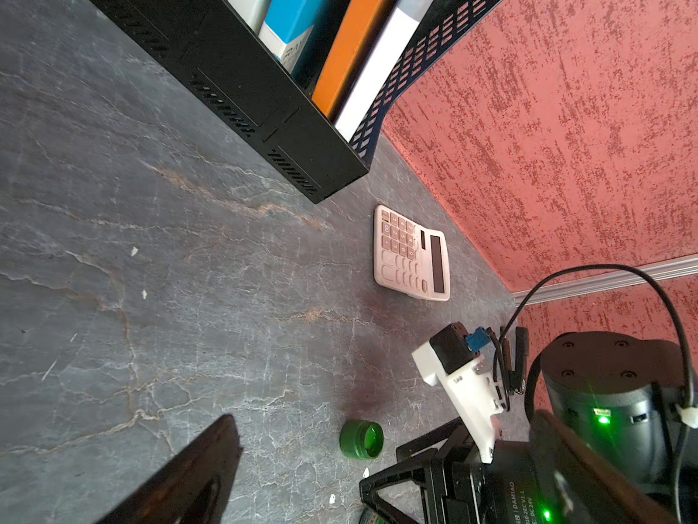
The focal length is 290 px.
If fog creeps into the image from the bottom edge, which of the calculator or the green paint jar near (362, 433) is swallowed first? Answer: the green paint jar
In a re-render with exponential distance fog, which would show weaker contrast, the calculator or the green paint jar? Answer: the calculator
If the two were slid sideways, each keeping its distance from the camera, until they overlapped in the picture, which of the calculator or the green paint jar would be partly hidden? Answer: the calculator
